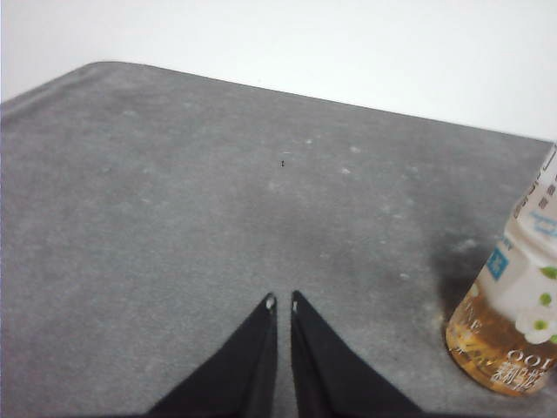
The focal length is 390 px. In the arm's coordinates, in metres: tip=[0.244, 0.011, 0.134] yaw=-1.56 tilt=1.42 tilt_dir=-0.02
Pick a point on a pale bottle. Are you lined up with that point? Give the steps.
Pale bottle: at (513, 323)
Spot straight below the gripper: below the image
Offset right in the image: about 0.135 m
Offset up in the image: about 0.065 m
Image right, in the arm's axes = (cos(yaw), sin(yaw)) = (cos(-1.56), sin(-1.56)) = (0.011, -1.000)
Image up, in the arm's axes = (-sin(yaw), cos(yaw)) = (1.000, 0.011)
Move = offset right * image right + offset up * image up = 0.135 * (0.011, -1.000) + 0.065 * (1.000, 0.011) = (0.066, -0.134) m
New position = tip + move = (0.244, 0.011) + (0.066, -0.134) = (0.310, -0.123) m
Length of the move = sqrt(0.066^2 + (-0.134)^2) = 0.149 m
Lined up (within 0.02 m)? 0.149 >= 0.02, so no
